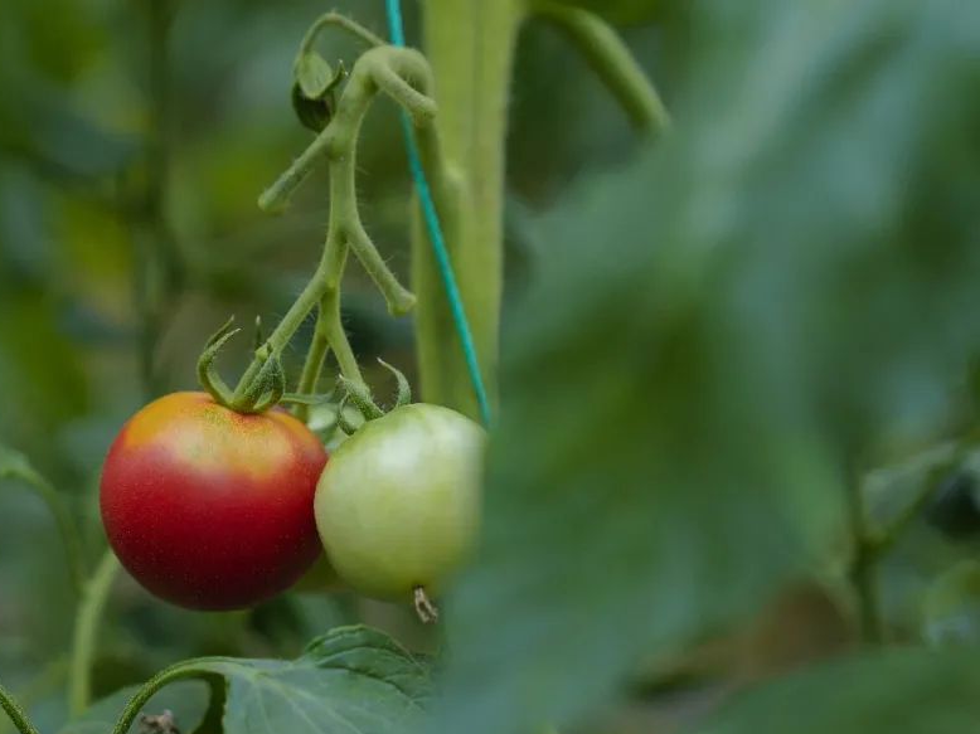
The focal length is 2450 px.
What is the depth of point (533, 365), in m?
0.485
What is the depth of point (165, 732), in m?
0.726
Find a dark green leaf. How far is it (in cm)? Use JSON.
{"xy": [353, 732], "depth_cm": 62.2}
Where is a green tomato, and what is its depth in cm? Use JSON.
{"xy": [402, 500], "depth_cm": 63.8}
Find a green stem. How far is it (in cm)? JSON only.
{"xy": [343, 203], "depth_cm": 68.3}
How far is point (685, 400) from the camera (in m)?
0.480
